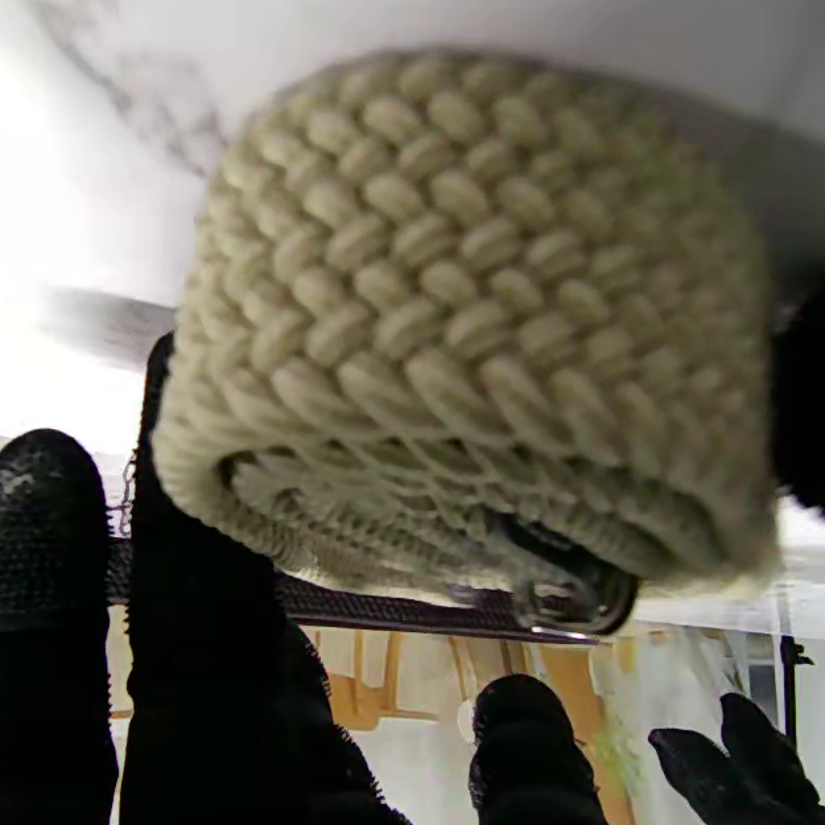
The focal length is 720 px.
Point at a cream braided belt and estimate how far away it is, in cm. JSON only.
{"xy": [469, 411], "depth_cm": 5.2}
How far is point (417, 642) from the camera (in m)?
0.871
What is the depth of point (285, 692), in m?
0.098
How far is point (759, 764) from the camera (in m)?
0.286
